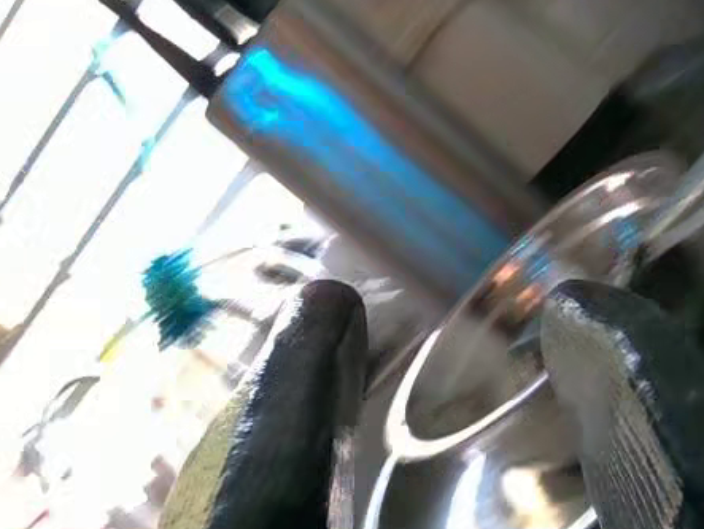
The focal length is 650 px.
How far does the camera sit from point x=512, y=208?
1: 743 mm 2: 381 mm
2: 381 mm
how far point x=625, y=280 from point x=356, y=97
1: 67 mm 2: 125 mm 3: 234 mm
3: 234 mm
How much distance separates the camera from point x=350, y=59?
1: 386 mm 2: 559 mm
1: 386 mm
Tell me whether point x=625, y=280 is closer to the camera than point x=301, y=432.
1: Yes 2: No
2: No
